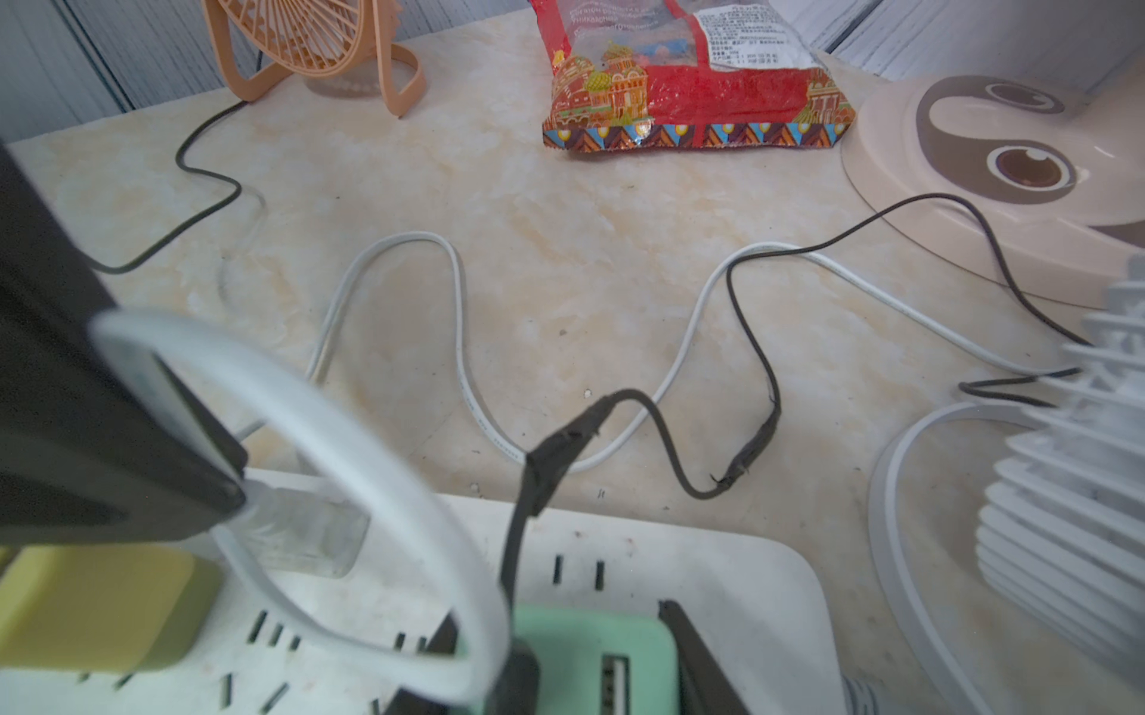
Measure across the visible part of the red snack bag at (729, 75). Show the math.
Physical size ~ 18.0 cm
Edge pixels: (554, 75), (829, 75)
Size in the image = 829 - 554 = 275 px
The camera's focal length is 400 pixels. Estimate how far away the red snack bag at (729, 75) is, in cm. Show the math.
Depth = focal length * physical size / size in the image = 400 * 18.0 / 275 = 26.2 cm
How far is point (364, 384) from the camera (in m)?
0.184
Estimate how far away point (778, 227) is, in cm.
23.7
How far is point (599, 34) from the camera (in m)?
0.274
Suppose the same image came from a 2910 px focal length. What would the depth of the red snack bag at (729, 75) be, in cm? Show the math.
Depth = focal length * physical size / size in the image = 2910 * 18.0 / 275 = 190.5 cm
